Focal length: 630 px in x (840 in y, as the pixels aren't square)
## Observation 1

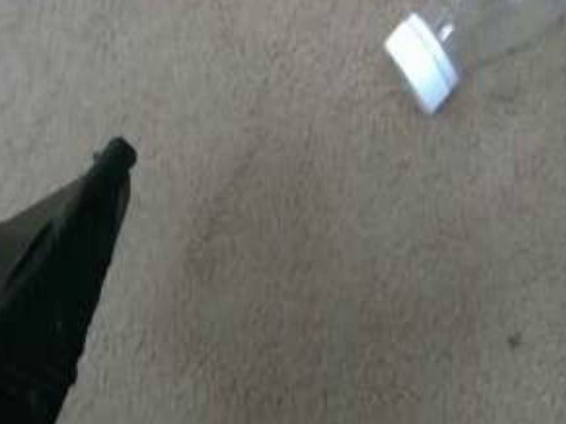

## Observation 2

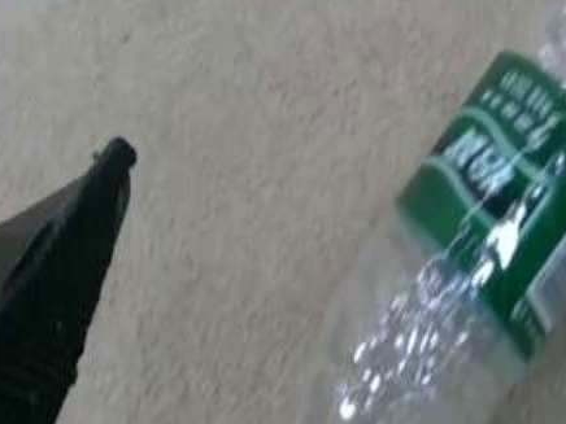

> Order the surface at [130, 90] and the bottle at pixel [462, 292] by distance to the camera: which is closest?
the bottle at pixel [462, 292]
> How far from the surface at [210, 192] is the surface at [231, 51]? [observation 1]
5.5cm
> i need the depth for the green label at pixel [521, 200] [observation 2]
17.7cm
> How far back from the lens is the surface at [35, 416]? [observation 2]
9.5cm
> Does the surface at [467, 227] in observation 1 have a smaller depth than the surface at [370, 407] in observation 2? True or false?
false
